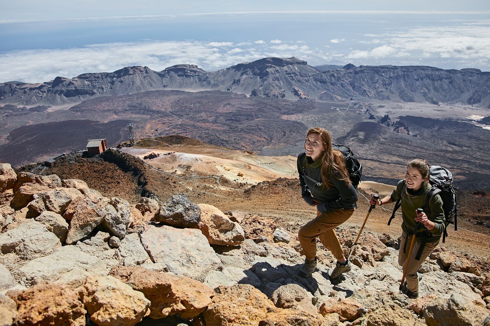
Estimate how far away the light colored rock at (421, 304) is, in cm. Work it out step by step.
Edges: (433, 294), (416, 314)
Actual size ≈ 30.4 cm
Size in pixels = √((433 − 416)² + (314 − 294)²) = 26 px
Focal length ≈ 320 px
Depth = focal length × actual size ÷ size in pixels = 320 × 30.4 ÷ 26 = 374.2 cm
